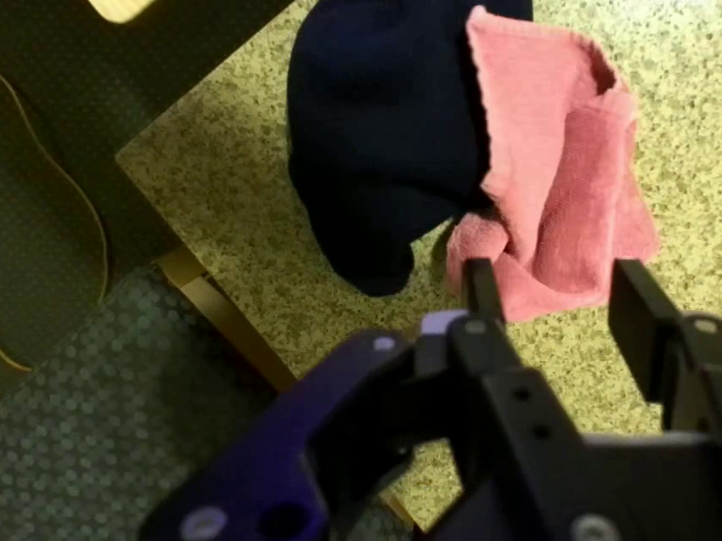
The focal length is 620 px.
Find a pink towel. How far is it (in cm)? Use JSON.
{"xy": [566, 223], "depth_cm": 36.7}
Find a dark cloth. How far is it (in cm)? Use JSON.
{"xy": [389, 155], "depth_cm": 34.5}
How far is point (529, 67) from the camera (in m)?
0.350
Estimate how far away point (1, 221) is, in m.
1.434
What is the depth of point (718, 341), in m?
0.123
